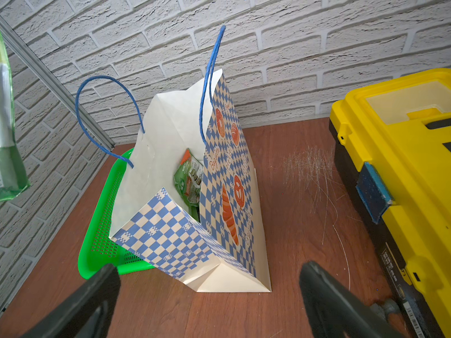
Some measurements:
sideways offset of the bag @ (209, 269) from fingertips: Left by 0.006 m
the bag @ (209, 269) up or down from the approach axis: Down
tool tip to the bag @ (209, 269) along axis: 0.157 m
